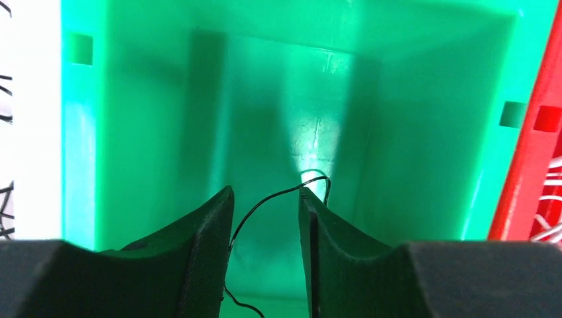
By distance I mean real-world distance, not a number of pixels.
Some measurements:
line length the point at x=257, y=122 to the point at x=400, y=124: 69 mm
front-most of the point at x=506, y=112, the point at x=400, y=124: The point at x=506, y=112
depth at the point at x=283, y=256: 165 mm
viewer distance to the point at x=163, y=83: 111 mm
